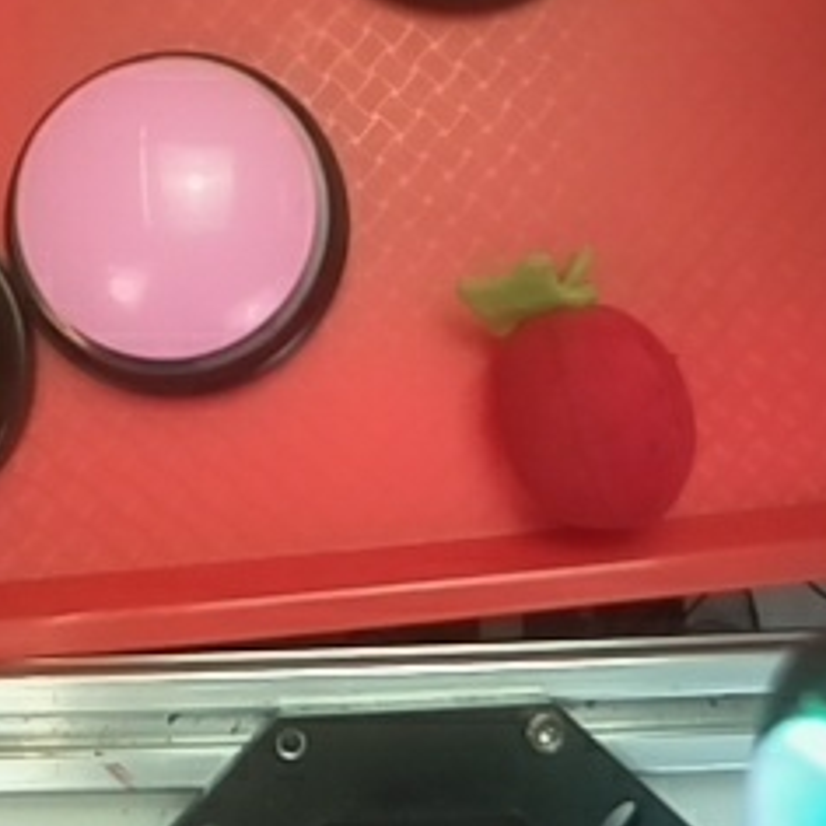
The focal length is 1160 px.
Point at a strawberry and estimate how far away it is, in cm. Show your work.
Position in the image: (586, 390)
Endpoints: (531, 256), (639, 526)
Apparent size = √((639 − 531)² + (526 − 256)²) = 291 px
Physical size ≈ 7.0 cm
Depth = focal length × physical size ÷ apparent size = 1160 × 7.0 ÷ 291 = 27.9 cm
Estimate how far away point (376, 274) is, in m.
0.305
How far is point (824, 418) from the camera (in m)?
0.307
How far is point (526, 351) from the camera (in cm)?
27.9
